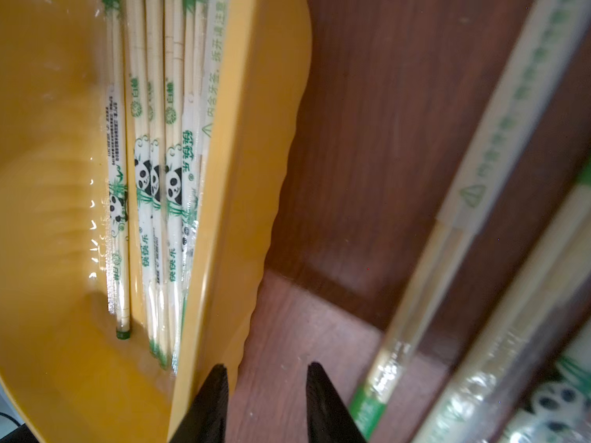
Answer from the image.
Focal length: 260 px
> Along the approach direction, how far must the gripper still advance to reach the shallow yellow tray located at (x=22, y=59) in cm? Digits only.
9.9
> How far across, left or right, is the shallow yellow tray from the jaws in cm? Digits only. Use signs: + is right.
-13.5
